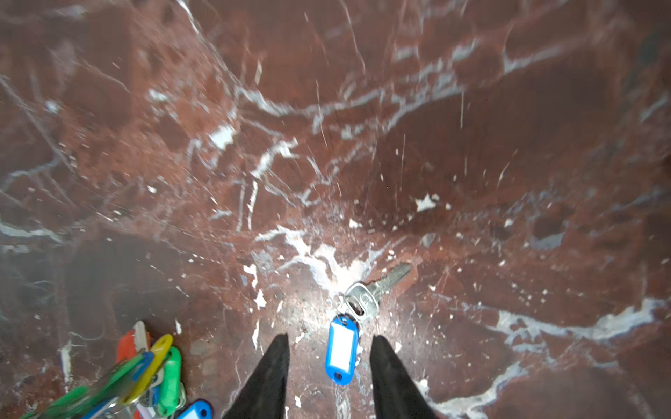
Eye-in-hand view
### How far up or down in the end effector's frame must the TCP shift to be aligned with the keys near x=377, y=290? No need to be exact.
down: 37 millimeters

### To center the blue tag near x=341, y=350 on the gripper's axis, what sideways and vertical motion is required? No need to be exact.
right: 13 millimeters, down: 80 millimeters

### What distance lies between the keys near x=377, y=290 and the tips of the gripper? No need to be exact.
approximately 85 millimeters

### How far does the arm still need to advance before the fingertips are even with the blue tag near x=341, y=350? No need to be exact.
approximately 53 millimeters

